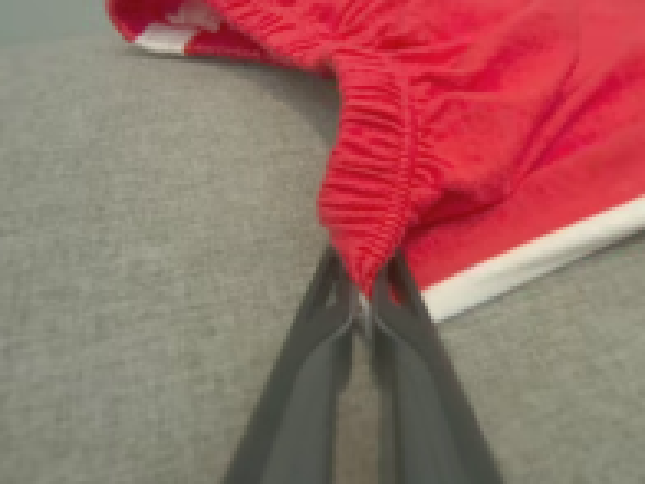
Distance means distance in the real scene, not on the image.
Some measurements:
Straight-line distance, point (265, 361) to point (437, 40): 0.102 m.
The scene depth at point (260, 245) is 0.098 m.
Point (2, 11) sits 0.428 m from the camera.
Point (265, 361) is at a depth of 0.083 m.
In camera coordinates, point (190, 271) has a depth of 0.094 m.
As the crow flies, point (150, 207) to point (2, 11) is 0.471 m.
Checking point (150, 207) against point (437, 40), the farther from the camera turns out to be point (437, 40).
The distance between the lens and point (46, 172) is 0.112 m.
